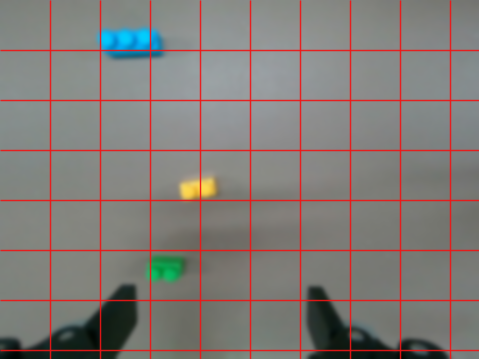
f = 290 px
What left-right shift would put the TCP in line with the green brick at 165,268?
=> 13.9 cm to the left.
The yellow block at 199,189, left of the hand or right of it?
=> Left.
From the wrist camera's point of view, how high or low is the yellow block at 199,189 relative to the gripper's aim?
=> 1.7 cm up.
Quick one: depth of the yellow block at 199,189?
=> 53.0 cm.
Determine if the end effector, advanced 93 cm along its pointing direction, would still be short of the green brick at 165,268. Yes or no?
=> No.
